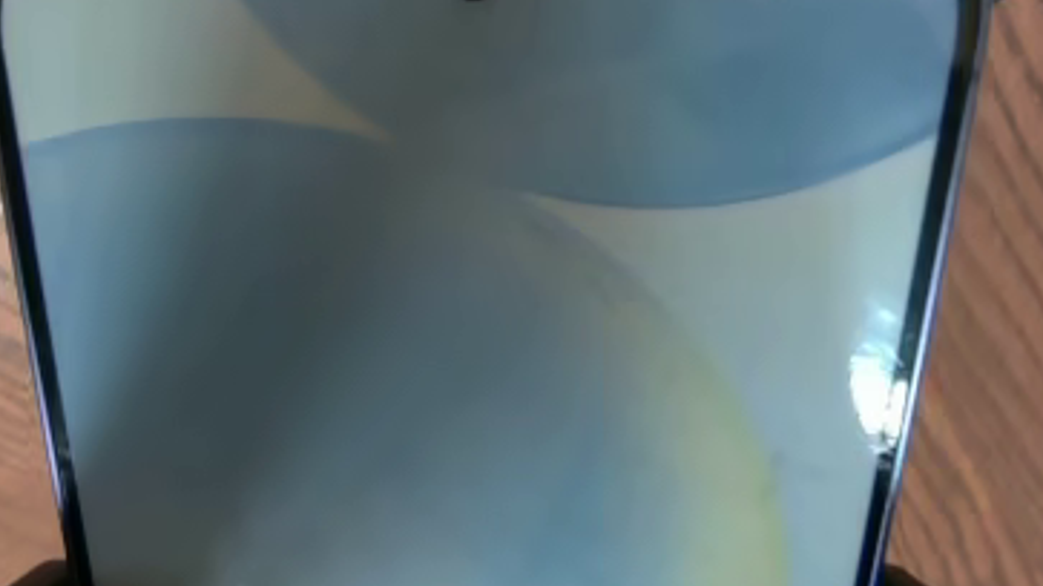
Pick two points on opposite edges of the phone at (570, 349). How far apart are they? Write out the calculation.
Physical size: about 7.5 cm
Endpoints: (33, 349), (926, 349)
Size in the image = 926 - 33 = 893 px
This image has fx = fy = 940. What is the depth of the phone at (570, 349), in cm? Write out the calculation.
Depth = focal length * physical size / size in the image = 940 * 7.5 / 893 = 7.9 cm
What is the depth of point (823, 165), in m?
0.072
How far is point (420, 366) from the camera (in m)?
0.078
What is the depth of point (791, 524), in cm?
8.3
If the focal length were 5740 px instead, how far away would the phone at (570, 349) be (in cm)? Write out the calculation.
Depth = focal length * physical size / size in the image = 5740 * 7.5 / 893 = 48.2 cm
